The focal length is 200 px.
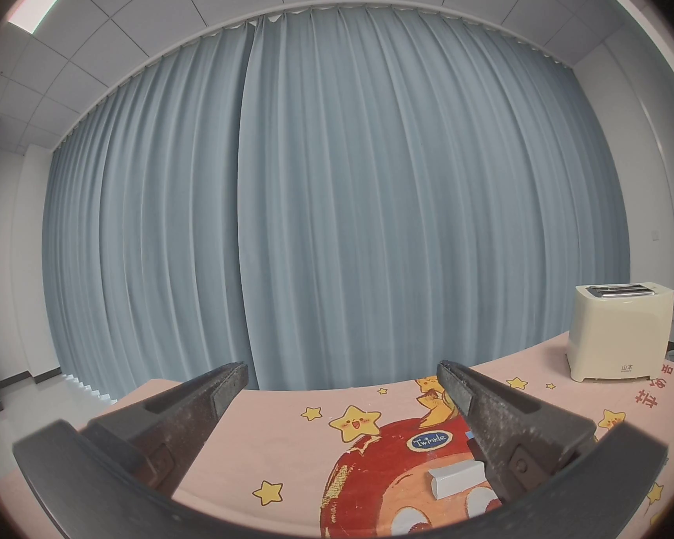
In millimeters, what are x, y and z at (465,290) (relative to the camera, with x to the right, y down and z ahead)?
(589, 98, 843)

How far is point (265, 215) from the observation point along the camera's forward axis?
897 millimetres

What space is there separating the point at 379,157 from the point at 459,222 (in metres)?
0.47

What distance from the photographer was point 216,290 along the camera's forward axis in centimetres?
88.0

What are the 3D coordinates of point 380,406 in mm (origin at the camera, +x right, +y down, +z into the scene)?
(77, 242, 316)

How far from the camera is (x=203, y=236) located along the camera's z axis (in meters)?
0.87

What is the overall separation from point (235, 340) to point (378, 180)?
98.2 cm

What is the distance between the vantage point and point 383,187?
84.5 cm

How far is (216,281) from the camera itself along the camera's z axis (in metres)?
0.88

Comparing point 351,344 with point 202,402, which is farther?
point 351,344

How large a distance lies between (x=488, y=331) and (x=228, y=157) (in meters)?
1.55

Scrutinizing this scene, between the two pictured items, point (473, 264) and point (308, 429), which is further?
point (473, 264)

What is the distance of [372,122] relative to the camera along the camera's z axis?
827mm

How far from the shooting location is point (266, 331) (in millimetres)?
882

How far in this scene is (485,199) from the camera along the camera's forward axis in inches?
32.90

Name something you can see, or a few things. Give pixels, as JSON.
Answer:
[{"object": "ceiling panel", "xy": [35, 0]}]

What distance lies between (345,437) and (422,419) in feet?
0.40
